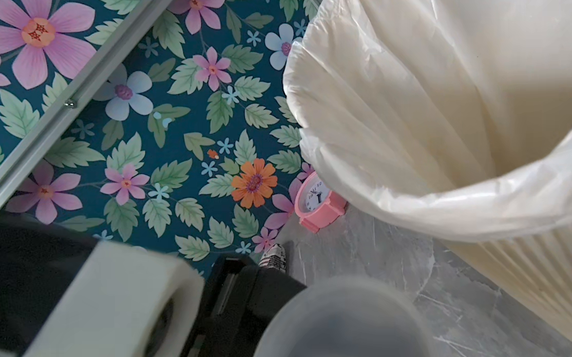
[request] Tell which is farther away: the surface at x=182, y=33 or the surface at x=397, y=206.
[reply] the surface at x=182, y=33
[request] Tell me how far into the scene the surface at x=107, y=52 sits, measured from the camera.
[reply] 63 cm
[request] Camera distance of the surface at x=238, y=92?
[reply] 75 cm
[request] Find the distance between the surface at x=512, y=131 and the camera.
[reply] 31 cm
[request] distance from camera to the surface at x=83, y=10?
[reply] 64 cm
[request] Distance of the surface at x=477, y=289 from the lens?
[reply] 36 cm
[request] What distance is there between the surface at x=83, y=10 and the surface at x=238, y=92?
[reply] 25 cm
